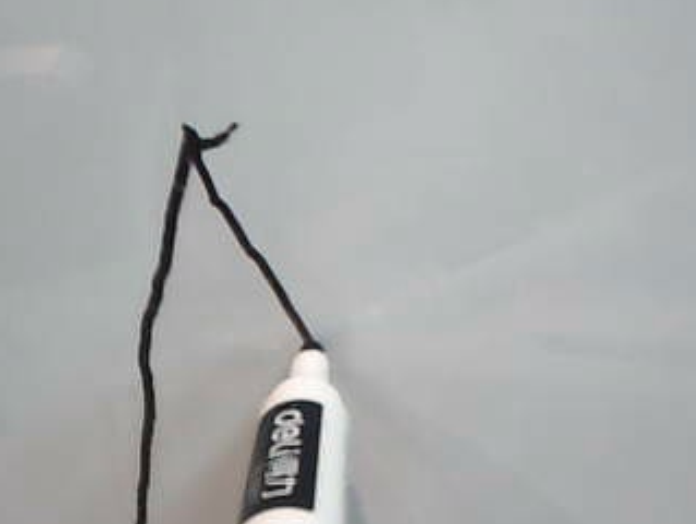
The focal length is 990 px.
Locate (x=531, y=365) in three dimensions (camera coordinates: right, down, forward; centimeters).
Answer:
(3.1, 1.7, 16.6)

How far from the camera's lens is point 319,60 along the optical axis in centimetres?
16.5

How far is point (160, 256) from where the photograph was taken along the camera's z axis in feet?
0.634

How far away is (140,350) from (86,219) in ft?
0.095

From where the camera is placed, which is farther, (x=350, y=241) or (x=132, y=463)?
(x=132, y=463)

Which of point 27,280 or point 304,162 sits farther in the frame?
point 27,280

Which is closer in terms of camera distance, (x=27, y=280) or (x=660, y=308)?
(x=660, y=308)

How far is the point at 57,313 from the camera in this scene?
0.692 feet

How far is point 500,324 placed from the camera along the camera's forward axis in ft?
0.544

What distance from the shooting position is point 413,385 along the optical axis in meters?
0.178

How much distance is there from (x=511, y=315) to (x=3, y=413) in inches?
5.12

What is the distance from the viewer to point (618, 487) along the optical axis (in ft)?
0.549

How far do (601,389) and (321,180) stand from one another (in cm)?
5.9

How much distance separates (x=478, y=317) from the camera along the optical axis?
16.7cm

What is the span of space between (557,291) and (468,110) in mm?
32

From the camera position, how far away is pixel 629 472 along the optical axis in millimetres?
165

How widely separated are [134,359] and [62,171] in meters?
0.041

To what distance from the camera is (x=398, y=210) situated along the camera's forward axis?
0.548 ft

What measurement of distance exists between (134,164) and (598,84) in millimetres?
87

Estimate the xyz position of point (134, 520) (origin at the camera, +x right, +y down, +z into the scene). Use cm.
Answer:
(-4.9, 5.9, 22.6)

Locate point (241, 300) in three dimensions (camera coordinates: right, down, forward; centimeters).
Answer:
(-2.0, 0.7, 18.8)
